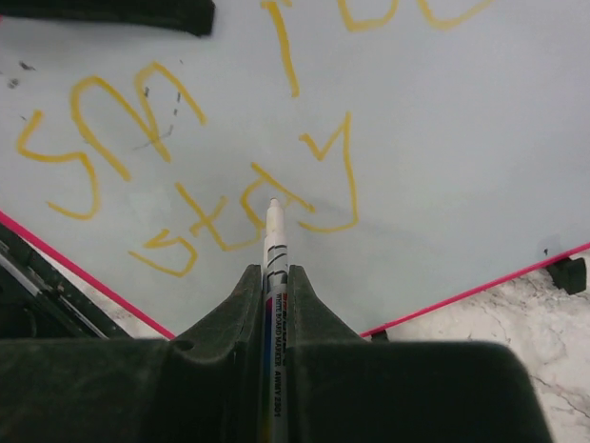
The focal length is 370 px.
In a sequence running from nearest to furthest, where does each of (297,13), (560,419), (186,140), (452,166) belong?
1. (297,13)
2. (186,140)
3. (452,166)
4. (560,419)

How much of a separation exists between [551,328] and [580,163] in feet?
0.469

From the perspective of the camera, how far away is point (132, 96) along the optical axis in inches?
6.31

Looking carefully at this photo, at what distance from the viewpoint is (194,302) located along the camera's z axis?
0.253 m

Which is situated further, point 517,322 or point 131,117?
point 517,322

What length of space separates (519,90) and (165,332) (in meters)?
0.266

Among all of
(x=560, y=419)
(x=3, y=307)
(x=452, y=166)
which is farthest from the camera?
(x=3, y=307)

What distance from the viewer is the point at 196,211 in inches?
8.04

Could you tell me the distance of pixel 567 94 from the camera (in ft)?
0.614

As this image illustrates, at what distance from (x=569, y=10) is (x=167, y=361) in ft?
0.685

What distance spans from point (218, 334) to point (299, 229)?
0.146 meters

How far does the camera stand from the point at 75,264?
219mm

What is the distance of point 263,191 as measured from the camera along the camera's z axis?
202 millimetres

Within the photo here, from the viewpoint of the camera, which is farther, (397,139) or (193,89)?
(397,139)

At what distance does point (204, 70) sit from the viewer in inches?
6.17

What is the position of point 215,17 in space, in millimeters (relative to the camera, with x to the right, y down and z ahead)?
(-31, -79, 144)

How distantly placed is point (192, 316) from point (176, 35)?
18.3cm

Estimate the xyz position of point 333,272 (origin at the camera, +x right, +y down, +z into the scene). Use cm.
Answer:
(2.6, 3.5, 25.4)

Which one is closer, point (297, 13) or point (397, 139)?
point (297, 13)

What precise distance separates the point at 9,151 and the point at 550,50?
25.3cm

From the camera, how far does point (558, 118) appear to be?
19.6cm

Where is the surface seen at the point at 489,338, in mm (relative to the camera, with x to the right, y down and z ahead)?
(159, 96, 302)

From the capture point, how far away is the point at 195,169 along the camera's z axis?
0.614 feet
